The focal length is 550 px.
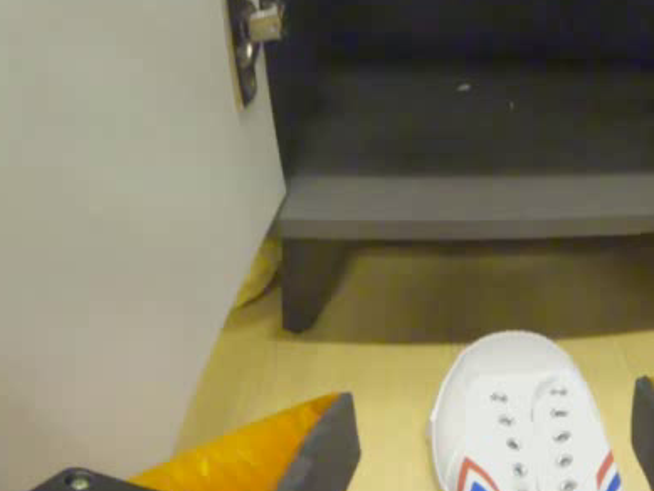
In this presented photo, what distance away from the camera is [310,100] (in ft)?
1.33

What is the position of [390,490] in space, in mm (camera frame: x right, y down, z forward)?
(24, 163, 285)

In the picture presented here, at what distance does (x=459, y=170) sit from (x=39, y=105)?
23.8 cm

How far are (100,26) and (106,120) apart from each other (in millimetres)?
32

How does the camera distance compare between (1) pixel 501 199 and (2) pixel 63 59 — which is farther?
(1) pixel 501 199

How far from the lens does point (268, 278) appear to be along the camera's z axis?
402 mm

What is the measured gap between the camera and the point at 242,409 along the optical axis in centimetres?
34.5

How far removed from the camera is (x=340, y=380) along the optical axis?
352mm

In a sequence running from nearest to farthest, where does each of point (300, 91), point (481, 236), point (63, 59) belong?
point (63, 59) < point (481, 236) < point (300, 91)

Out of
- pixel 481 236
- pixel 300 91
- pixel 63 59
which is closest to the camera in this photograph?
pixel 63 59

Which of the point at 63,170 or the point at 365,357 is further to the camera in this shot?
the point at 365,357

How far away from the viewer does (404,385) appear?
340 millimetres

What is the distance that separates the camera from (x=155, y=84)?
179mm

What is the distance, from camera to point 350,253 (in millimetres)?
448

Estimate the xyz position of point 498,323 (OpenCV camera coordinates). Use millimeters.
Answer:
(116, 66, 364)

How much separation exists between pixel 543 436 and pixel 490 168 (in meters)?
0.17

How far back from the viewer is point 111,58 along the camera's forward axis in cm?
15.2

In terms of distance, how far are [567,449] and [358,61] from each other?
0.42m

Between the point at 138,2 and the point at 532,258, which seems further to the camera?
the point at 532,258

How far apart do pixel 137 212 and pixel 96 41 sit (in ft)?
0.22

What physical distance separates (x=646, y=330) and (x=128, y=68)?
35.6cm

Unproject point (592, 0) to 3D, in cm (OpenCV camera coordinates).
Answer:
(23.6, -25.2, 39.8)

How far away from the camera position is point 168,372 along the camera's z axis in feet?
0.68
